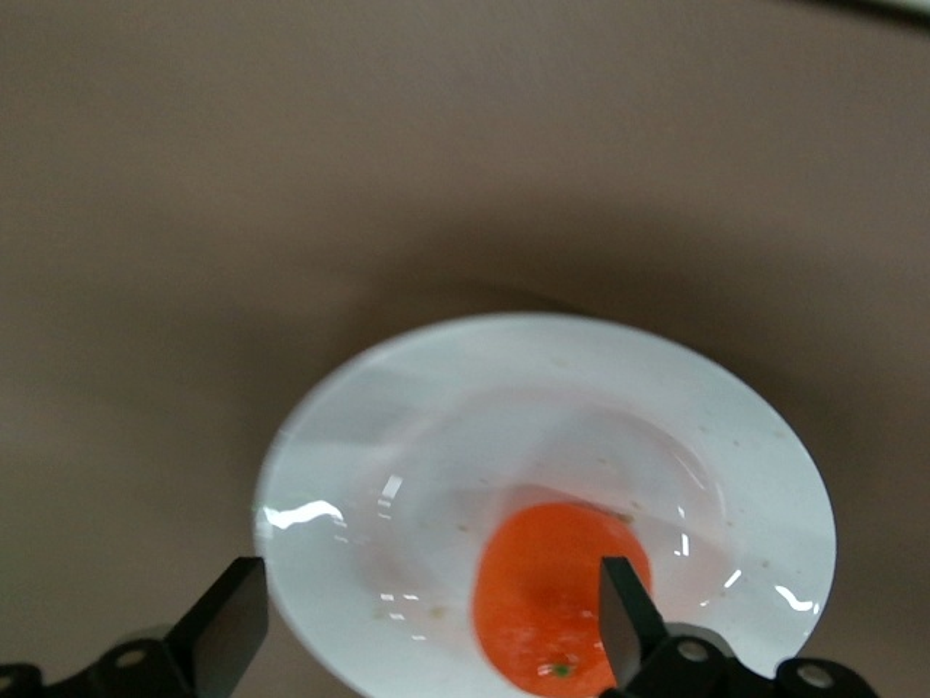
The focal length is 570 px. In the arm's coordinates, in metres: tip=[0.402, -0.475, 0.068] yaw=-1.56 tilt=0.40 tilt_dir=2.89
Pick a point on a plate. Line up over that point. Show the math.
Plate: pixel (435, 435)
Going straight down, the gripper lands at: (460, 435)
Gap right in the image ≈ -0.010 m
Gap up in the image ≈ -0.001 m
Image right, in the arm's axes = (cos(yaw), sin(yaw)) = (cos(-1.56), sin(-1.56)) = (0.011, -1.000)
Image up, in the arm's axes = (-sin(yaw), cos(yaw)) = (1.000, 0.011)
Move = gap right · image right + gap up · image up = -0.010 · (0.011, -1.000) + (-0.001) · (1.000, 0.011) = (-0.001, 0.010) m
Target = tip + move = (0.402, -0.475) + (-0.001, 0.010) = (0.401, -0.465) m
Length of the move = √((-0.001)² + 0.010²) = 0.010 m
Already lined up (within 0.02 m)? 0.010 < 0.02, so yes
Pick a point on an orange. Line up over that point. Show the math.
Orange: pixel (552, 596)
Going straight down, the gripper lands at: (460, 435)
Gap right in the image ≈ 0.038 m
Gap up in the image ≈ -0.050 m
Image right, in the arm's axes = (cos(yaw), sin(yaw)) = (cos(-1.56), sin(-1.56)) = (0.011, -1.000)
Image up, in the arm's axes = (-sin(yaw), cos(yaw)) = (1.000, 0.011)
Move = gap right · image right + gap up · image up = 0.038 · (0.011, -1.000) + (-0.050) · (1.000, 0.011) = (-0.050, -0.039) m
Target = tip + move = (0.402, -0.475) + (-0.050, -0.039) = (0.352, -0.514) m
Length of the move = √((-0.050)² + (-0.039)²) = 0.063 m
Already lined up (within 0.02 m)? 0.063 ≥ 0.02, so no
